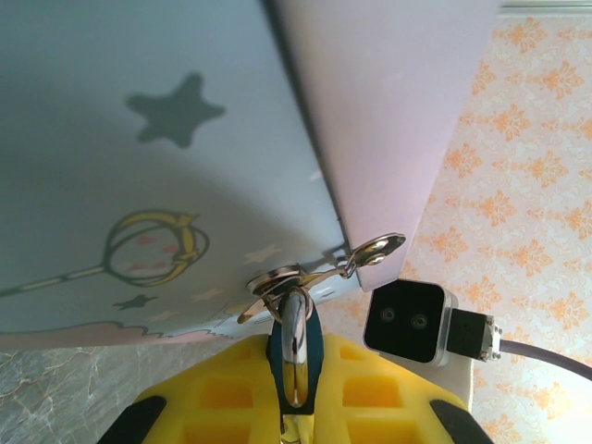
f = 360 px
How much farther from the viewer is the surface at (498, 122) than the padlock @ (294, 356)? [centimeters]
52.9 cm
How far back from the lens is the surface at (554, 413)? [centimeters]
56.2 cm
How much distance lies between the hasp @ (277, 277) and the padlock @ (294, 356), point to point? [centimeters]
1.6 cm
